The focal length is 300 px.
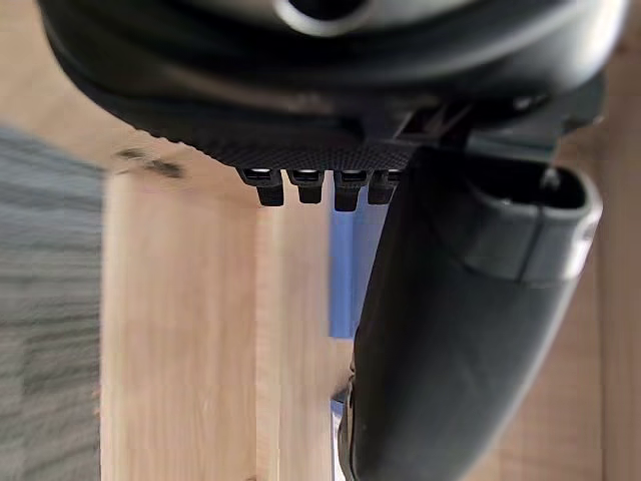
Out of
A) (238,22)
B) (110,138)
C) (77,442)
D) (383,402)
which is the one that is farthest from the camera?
(77,442)

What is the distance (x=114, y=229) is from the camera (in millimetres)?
581

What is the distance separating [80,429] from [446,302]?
0.78 metres

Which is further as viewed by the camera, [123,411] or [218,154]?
[123,411]

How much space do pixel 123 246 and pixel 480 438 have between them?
2.237 feet

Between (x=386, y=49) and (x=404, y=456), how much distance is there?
77 mm

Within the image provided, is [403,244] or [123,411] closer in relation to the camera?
[403,244]

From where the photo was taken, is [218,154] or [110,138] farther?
[110,138]

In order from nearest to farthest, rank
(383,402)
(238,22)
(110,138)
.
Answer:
(238,22)
(383,402)
(110,138)

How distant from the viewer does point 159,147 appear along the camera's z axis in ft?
1.53

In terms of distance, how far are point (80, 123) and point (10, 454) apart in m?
0.55

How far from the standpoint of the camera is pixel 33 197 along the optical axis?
1.708 ft

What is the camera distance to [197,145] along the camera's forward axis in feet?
0.20

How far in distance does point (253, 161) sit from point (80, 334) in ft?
2.29

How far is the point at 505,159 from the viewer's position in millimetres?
48

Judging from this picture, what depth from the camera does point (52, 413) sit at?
20.68 inches

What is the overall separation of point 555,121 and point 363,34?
0.03 m

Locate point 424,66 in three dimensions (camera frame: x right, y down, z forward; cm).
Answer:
(1.2, -2.5, 4.0)

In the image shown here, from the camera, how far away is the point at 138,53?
4.2cm

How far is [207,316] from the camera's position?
668 millimetres

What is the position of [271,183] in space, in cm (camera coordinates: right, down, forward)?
(-2.6, -3.0, 12.7)

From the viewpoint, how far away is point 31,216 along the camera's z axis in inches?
20.36

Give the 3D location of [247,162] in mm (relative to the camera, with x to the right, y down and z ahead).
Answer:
(-22, -24, 77)
